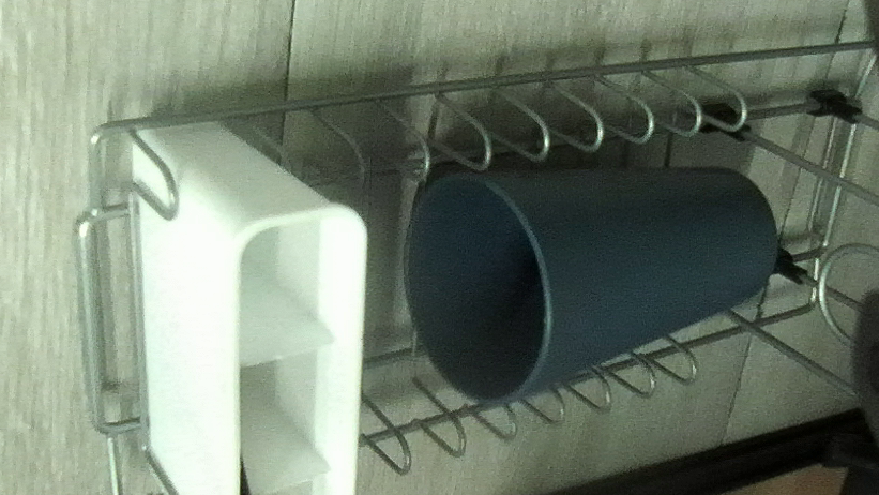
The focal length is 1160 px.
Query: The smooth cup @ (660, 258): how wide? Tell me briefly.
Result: Best guess: 78 millimetres.
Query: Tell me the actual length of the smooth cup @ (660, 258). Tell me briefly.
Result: I'd guess 158 millimetres.
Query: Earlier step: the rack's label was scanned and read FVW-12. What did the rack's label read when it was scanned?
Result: FVW-12
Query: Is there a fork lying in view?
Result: No, there isn't.
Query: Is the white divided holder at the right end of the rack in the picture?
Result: No, the white divided holder is at the left end of the rack.
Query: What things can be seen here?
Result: Wire rack, dark blue cup, white divided holder
